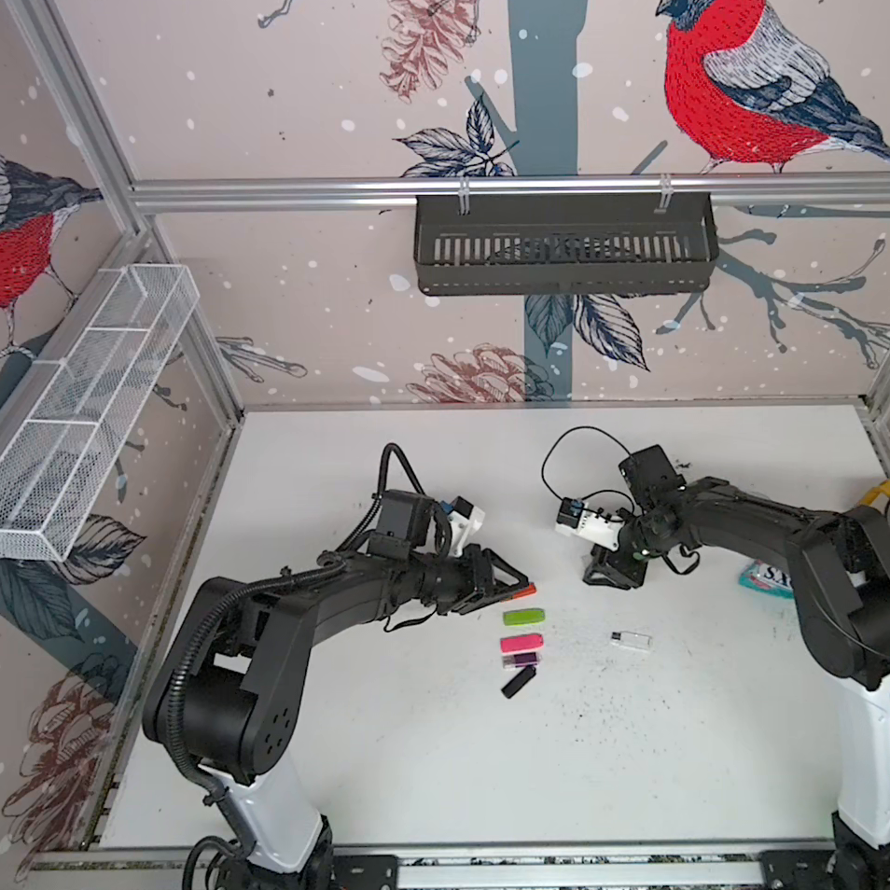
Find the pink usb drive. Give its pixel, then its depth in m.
(508, 644), 0.939 m
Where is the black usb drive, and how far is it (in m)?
(516, 684), 0.900 m
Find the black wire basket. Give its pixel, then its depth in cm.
(465, 243), 96.0 cm
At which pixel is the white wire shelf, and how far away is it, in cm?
(27, 517), 70.0 cm
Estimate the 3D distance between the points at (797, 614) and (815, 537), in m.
0.074
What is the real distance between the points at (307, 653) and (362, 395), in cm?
79.1
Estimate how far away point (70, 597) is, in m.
0.849
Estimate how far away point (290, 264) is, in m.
1.059
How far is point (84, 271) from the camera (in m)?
0.901
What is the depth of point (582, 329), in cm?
116.7
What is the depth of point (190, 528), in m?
1.134
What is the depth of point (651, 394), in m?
1.257
